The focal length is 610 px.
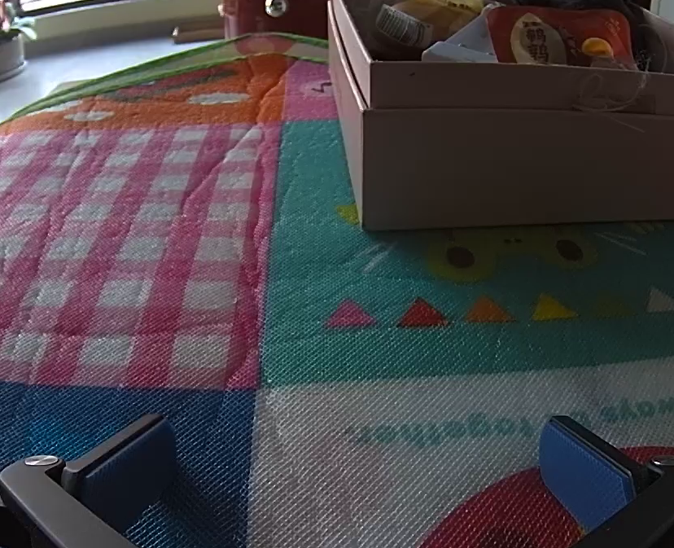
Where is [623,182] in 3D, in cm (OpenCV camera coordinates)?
(11.3, -3.6, 22.2)

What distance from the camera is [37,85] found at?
215.3 centimetres

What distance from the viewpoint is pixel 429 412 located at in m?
0.160

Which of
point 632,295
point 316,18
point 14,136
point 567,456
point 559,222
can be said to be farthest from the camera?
point 316,18

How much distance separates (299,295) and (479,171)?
0.078m

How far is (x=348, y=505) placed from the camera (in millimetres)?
137

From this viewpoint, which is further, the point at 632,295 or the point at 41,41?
the point at 41,41

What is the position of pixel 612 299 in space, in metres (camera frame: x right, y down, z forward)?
(0.096, 0.009, 0.197)

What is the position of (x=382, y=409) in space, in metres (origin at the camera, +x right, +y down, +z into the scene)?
(0.012, 0.036, 0.161)

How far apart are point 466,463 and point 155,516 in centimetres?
7.8

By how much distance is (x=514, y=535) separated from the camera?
0.421 feet

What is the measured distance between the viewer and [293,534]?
13.1 centimetres

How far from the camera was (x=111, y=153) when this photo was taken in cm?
29.5

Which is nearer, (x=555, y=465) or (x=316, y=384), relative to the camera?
(x=555, y=465)

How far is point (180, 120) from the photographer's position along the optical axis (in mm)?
330

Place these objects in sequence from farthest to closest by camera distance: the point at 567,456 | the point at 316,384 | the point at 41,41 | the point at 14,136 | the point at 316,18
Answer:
the point at 41,41 → the point at 316,18 → the point at 14,136 → the point at 316,384 → the point at 567,456

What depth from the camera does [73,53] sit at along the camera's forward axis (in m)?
2.455

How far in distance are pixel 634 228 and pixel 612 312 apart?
0.061 m

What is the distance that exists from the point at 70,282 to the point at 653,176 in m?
0.227

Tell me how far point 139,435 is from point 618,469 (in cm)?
9.6

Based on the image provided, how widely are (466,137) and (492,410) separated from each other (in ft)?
0.312

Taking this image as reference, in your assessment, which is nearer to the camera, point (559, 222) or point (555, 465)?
point (555, 465)

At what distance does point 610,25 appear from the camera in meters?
0.244
